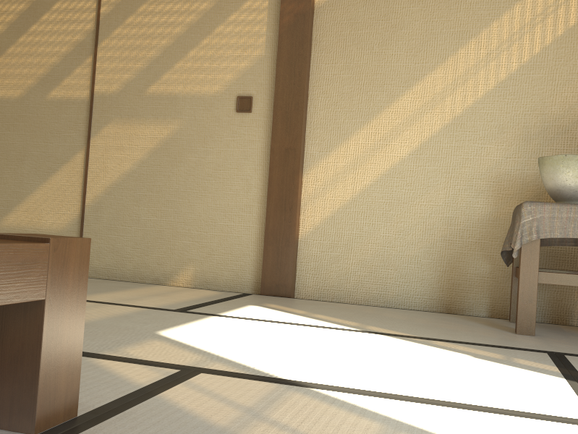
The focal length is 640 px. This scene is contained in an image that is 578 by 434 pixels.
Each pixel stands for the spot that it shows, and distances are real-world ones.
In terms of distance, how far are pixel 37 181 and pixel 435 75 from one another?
8.85 ft

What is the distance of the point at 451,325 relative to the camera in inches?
118

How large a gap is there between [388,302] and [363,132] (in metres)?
0.99

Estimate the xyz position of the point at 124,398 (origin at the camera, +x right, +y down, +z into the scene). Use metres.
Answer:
(-0.36, 0.40, 1.40)

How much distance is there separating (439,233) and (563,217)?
87cm

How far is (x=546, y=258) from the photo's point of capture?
3.44m

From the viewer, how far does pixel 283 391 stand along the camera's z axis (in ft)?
5.13

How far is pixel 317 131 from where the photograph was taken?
12.5 ft

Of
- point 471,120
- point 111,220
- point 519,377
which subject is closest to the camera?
point 519,377

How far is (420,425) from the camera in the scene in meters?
1.36

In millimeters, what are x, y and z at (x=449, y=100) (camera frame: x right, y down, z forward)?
(902, -657, 3602)

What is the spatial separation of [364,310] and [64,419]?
228 centimetres

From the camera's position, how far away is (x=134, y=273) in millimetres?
4094

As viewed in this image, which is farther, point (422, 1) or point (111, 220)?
point (111, 220)

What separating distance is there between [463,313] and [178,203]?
1.83 metres

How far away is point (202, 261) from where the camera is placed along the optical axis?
397 centimetres

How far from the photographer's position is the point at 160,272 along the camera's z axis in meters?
4.04

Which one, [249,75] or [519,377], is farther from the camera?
[249,75]

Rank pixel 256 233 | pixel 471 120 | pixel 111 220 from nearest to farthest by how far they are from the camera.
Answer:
pixel 471 120
pixel 256 233
pixel 111 220

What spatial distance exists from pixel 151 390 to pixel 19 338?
1.37 ft

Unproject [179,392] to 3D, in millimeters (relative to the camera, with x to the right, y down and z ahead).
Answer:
(-253, 406, 1488)

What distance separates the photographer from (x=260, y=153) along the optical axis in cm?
390

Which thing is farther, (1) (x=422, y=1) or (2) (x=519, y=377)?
(1) (x=422, y=1)
